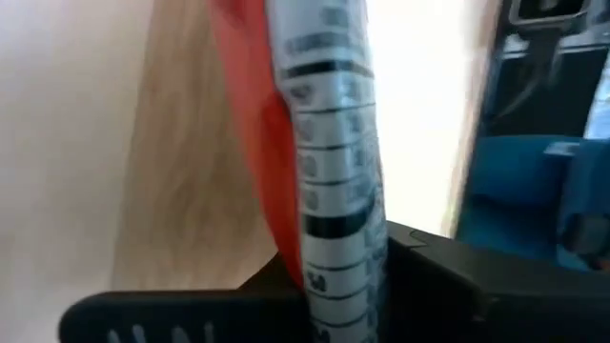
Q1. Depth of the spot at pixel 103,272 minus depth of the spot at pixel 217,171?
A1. -0.021 meters.

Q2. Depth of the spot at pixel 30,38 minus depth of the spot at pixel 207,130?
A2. -0.030 meters.

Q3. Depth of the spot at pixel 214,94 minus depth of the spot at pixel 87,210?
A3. 0.022 meters.

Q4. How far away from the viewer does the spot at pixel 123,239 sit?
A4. 0.078 meters.

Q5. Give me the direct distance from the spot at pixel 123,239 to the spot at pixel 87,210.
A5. 0.012 meters.

